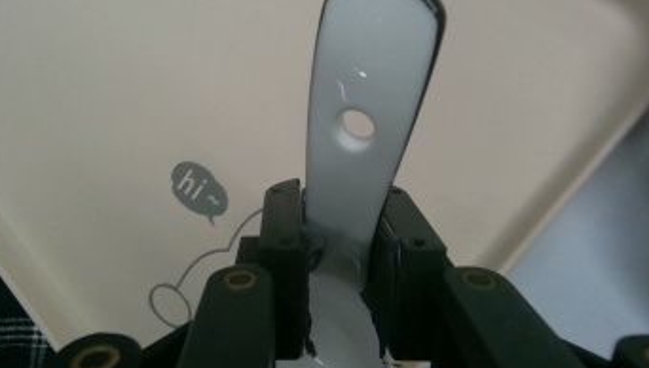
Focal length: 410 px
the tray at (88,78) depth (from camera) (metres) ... 0.20
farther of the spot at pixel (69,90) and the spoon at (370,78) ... spot at pixel (69,90)
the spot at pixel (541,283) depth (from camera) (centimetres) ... 16
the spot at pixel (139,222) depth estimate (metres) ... 0.18
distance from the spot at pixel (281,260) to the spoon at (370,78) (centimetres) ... 4
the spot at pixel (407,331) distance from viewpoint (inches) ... 3
